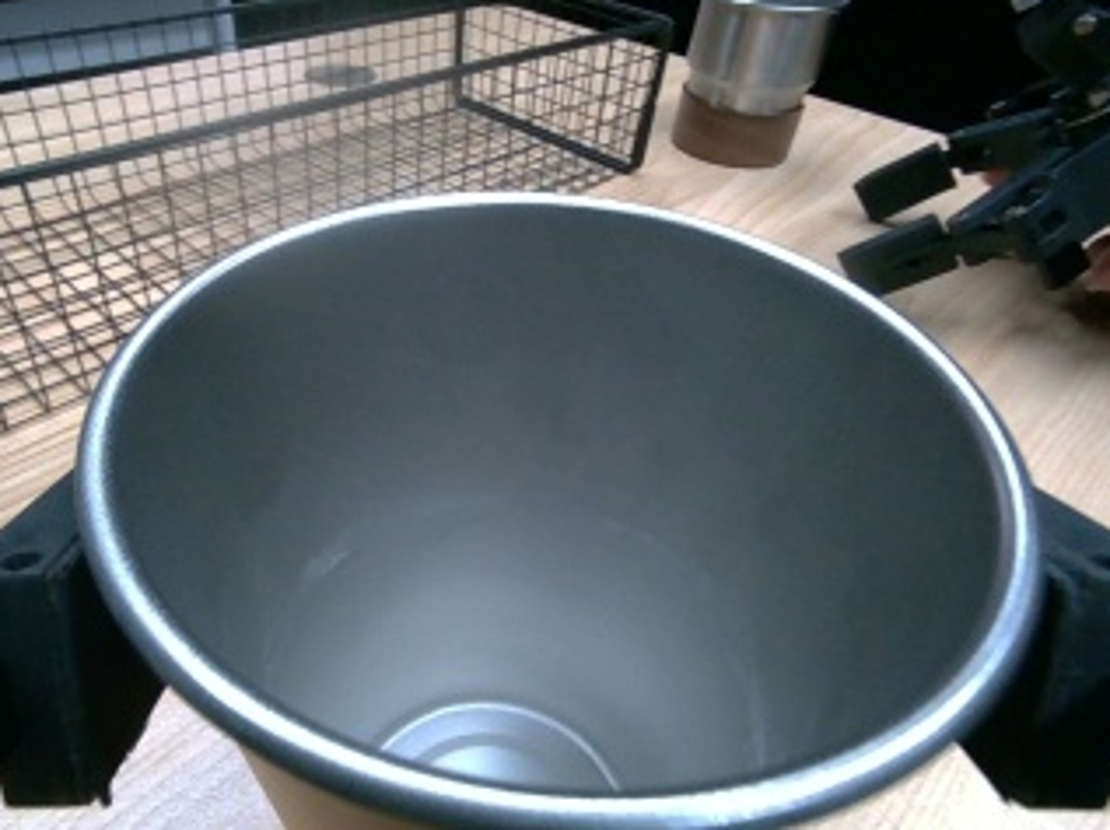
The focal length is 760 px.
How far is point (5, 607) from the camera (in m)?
0.064
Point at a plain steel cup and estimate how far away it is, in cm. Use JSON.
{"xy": [555, 509], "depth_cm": 12.8}
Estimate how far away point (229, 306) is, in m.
0.087
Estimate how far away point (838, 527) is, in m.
0.088
